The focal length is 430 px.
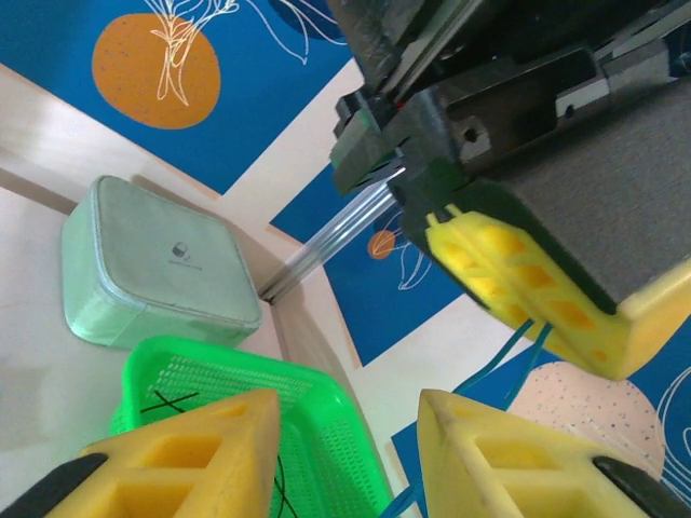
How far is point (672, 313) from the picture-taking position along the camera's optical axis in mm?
87

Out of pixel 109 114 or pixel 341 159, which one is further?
pixel 109 114

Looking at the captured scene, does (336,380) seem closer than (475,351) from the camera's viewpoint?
No

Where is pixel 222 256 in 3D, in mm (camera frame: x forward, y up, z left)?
(682, 4, 194)

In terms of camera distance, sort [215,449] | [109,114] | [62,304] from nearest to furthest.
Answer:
[215,449], [62,304], [109,114]

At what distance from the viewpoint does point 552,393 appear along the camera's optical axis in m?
0.52

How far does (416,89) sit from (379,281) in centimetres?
68.7

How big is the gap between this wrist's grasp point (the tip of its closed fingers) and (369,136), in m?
0.07

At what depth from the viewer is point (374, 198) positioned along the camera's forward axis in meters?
0.82

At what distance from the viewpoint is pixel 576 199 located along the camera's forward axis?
79 millimetres

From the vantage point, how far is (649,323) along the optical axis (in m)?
0.08

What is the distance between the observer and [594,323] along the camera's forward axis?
8.8 centimetres

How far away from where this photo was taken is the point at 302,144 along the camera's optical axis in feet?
2.35

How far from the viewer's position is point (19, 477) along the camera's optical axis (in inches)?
14.52

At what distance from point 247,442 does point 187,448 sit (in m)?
0.01

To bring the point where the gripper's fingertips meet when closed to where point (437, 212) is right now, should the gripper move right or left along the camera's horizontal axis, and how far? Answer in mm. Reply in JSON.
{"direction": "right", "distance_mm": 20}

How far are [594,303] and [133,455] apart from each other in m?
0.09

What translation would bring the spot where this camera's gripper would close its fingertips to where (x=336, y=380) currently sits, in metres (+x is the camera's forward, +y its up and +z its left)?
(0.649, -0.179, 0.014)

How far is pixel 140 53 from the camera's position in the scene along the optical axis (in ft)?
1.80

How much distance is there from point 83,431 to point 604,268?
50.7 cm

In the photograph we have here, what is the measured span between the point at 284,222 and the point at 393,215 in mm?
210

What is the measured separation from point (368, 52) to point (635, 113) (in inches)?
2.26

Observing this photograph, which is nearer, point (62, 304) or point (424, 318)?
point (62, 304)

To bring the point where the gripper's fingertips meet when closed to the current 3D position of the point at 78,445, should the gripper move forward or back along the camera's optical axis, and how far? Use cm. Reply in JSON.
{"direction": "forward", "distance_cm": 32.7}

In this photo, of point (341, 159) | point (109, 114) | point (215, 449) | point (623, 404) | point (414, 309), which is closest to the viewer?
point (215, 449)

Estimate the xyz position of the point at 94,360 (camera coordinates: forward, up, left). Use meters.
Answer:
(0.493, -0.120, 0.292)

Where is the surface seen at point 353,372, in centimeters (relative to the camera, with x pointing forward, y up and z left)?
(72.5, -19.5, -1.8)
